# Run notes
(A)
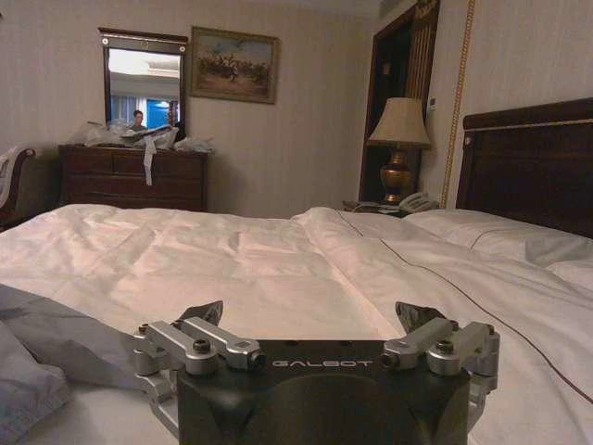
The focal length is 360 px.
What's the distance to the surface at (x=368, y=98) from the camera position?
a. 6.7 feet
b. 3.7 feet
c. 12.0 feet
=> c.
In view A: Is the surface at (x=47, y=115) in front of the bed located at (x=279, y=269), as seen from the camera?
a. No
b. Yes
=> a.
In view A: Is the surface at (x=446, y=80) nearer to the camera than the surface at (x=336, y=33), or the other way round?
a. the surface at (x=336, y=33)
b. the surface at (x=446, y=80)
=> b.
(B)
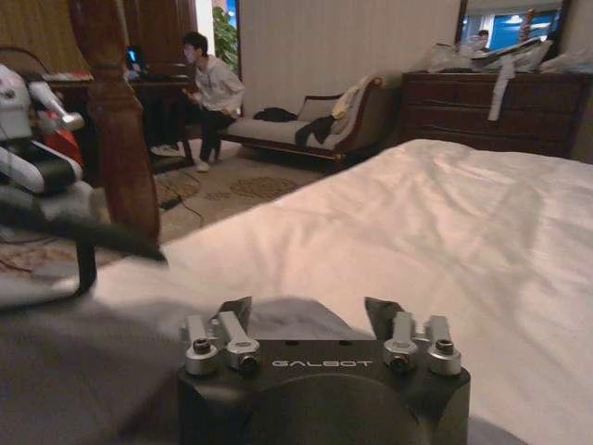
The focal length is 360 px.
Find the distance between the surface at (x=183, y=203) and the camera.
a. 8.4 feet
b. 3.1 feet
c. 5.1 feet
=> a.
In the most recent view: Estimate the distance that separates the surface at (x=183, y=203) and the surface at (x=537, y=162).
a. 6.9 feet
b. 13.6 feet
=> a.
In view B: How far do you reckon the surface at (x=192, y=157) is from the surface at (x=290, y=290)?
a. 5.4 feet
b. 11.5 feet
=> b.
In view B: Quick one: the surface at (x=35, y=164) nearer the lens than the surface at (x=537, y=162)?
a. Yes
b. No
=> b.
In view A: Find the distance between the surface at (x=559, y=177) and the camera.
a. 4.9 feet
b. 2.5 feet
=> a.
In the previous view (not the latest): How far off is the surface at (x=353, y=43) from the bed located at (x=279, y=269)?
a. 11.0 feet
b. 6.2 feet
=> a.
